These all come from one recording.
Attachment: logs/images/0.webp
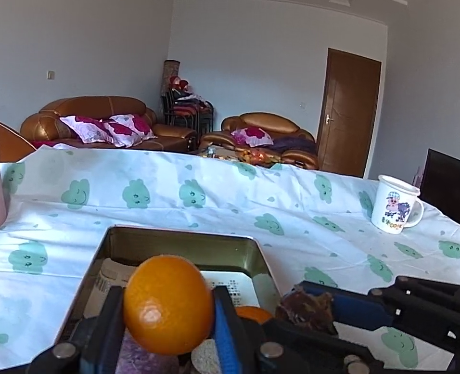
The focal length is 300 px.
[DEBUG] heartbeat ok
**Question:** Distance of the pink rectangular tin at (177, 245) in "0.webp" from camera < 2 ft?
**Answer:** yes

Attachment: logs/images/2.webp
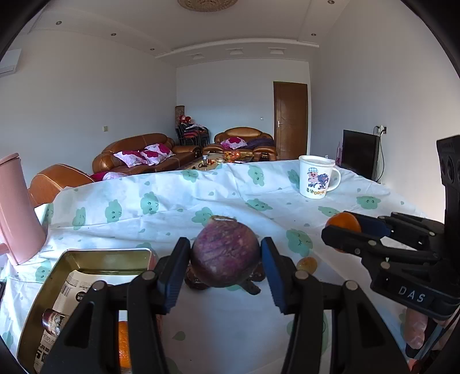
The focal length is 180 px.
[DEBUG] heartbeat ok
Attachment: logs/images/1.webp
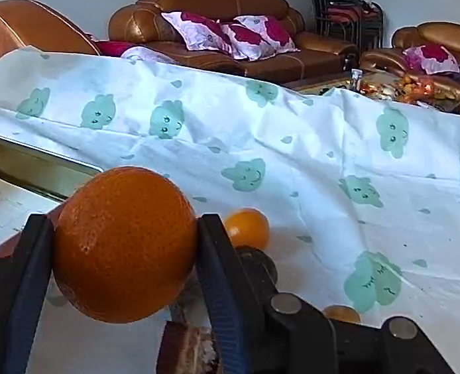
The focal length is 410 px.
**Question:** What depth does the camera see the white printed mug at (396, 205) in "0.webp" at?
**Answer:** approx. 1.7 ft

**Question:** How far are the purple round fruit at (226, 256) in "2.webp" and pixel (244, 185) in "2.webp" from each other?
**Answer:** approx. 1.2 ft

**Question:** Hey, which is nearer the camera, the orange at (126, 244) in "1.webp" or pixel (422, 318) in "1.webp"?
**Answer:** the orange at (126, 244) in "1.webp"

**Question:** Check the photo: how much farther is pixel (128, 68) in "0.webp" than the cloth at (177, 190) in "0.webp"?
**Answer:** approx. 10.3 ft

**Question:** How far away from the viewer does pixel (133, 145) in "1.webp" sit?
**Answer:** approx. 1.5 ft

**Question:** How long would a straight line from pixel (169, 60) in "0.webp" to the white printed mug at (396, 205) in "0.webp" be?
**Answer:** approx. 15.8 ft

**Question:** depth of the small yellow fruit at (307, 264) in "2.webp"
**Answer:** approx. 0.6 ft

